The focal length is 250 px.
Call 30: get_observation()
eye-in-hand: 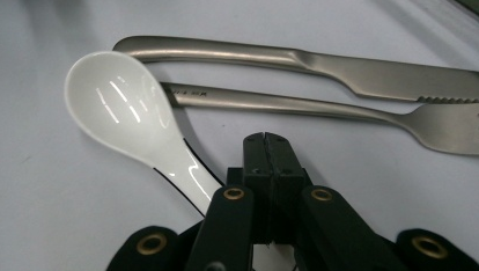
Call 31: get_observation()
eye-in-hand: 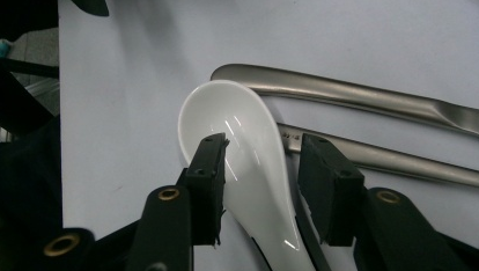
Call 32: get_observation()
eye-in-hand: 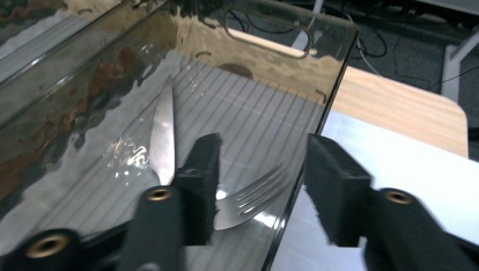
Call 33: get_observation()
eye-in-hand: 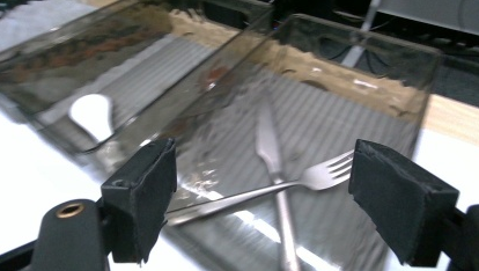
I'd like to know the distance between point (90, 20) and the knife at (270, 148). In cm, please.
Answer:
25.6 centimetres
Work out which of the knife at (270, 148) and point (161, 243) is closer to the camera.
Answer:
Point (161, 243)
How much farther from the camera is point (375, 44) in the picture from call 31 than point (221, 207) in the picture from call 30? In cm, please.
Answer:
6.9 centimetres
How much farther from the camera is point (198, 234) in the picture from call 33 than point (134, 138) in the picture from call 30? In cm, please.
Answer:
8.7 centimetres
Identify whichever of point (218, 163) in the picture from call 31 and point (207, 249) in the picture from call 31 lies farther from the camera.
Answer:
Point (207, 249) in the picture from call 31
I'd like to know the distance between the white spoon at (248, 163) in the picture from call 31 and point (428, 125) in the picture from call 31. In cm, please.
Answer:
8.0 centimetres
